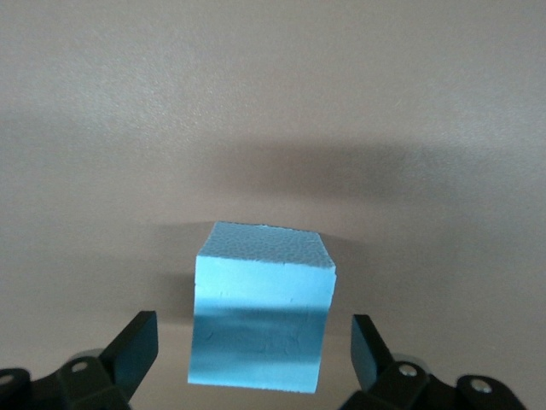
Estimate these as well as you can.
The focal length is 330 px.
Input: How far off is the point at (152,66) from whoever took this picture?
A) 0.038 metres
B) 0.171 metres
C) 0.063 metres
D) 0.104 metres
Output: B
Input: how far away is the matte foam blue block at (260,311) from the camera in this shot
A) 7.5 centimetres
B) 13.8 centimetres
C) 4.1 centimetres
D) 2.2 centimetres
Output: B
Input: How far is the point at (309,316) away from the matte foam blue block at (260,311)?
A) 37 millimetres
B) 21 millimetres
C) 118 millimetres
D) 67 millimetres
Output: B
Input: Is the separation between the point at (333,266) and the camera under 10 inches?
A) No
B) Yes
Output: B
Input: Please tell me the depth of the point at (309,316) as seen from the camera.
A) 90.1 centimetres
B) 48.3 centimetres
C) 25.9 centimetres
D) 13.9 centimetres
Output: D
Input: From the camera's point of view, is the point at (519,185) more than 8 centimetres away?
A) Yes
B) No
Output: A
